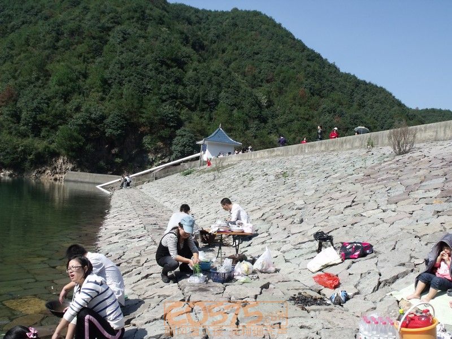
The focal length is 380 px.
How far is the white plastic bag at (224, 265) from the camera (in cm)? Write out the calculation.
Edges: (226, 258), (226, 272)
Actual span ≈ 20.9 cm
Span in pixels = 272 - 258 = 14 px
Depth = focal length × actual span / span in pixels = 380 × 20.9 / 14 = 567.3 cm
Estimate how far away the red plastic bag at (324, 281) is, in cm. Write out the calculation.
Edges: (312, 276), (340, 284)
Actual span ≈ 38.0 cm
Span in pixels = √((340 - 312)² + (284 - 276)²) = 29 px
Depth = focal length × actual span / span in pixels = 380 × 38.0 / 29 = 497.9 cm
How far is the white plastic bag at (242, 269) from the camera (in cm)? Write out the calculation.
Edges: (233, 269), (253, 269)
Actual span ≈ 28.7 cm
Span in pixels = 253 - 233 = 20 px
Depth = focal length × actual span / span in pixels = 380 × 28.7 / 20 = 545.3 cm
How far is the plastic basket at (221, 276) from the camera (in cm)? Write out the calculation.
Edges: (210, 276), (232, 277)
Actual span ≈ 32.2 cm
Span in pixels = √((232 - 210)² + (277 - 276)²) = 22 px
Depth = focal length × actual span / span in pixels = 380 × 32.2 / 22 = 556.2 cm
